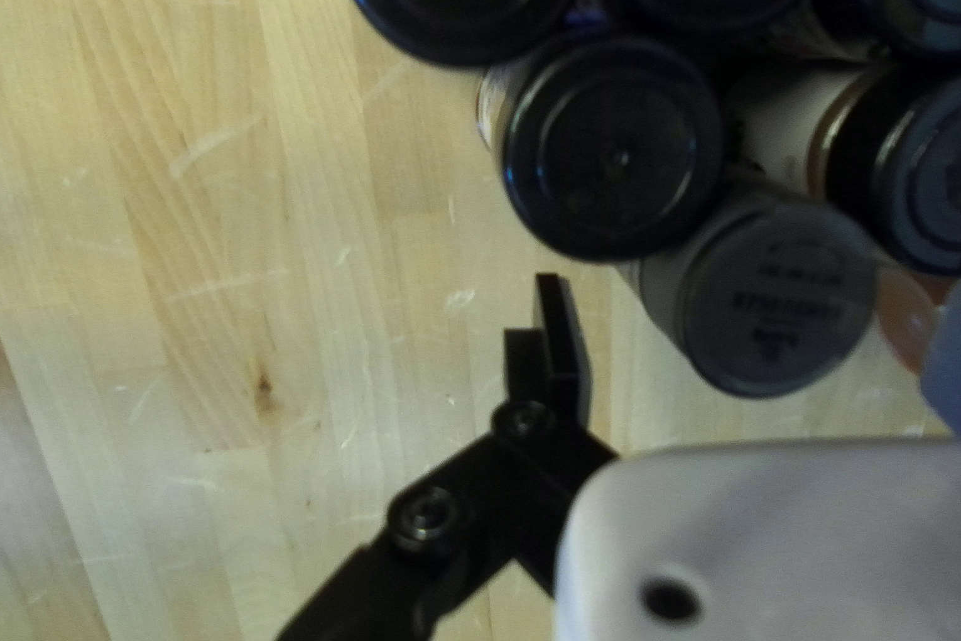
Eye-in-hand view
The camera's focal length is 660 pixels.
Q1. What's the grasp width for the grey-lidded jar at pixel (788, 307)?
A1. Approximately 4.1 centimetres

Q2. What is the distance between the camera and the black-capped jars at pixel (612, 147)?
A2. Approximately 12.4 centimetres

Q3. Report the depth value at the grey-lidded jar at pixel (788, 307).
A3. Approximately 13.5 centimetres

